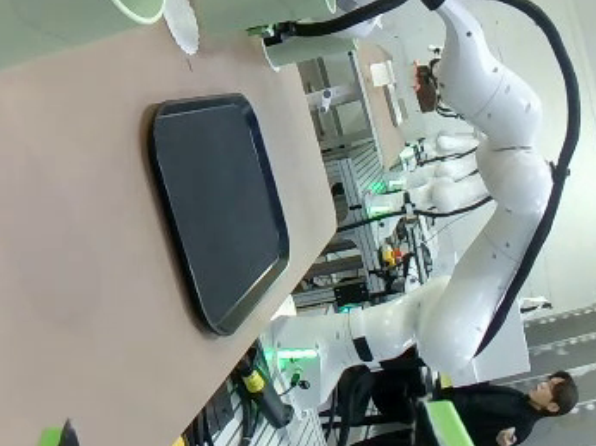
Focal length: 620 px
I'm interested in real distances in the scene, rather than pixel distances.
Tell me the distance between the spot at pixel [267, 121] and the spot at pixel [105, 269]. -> about 55.7 centimeters
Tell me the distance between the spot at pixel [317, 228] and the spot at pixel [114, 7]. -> about 89.8 centimeters
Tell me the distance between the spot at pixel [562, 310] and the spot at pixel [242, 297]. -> about 496.8 centimeters
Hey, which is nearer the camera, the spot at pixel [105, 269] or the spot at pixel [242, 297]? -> the spot at pixel [105, 269]
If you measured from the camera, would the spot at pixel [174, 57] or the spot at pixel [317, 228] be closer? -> the spot at pixel [174, 57]
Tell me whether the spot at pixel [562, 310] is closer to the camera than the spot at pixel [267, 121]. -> no
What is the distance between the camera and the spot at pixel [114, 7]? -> about 28.4 centimeters
